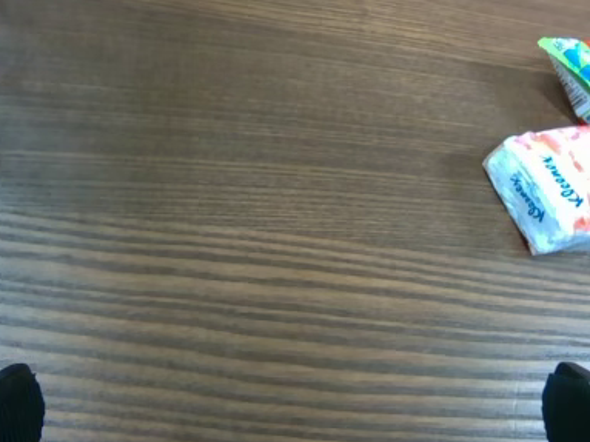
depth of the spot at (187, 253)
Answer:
about 20.8 cm
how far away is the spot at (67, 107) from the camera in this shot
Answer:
about 22.4 cm
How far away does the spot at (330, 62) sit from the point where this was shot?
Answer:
about 26.5 cm
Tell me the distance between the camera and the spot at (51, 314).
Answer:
about 18.9 cm
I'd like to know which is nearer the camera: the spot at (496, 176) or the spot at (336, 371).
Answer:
the spot at (336, 371)
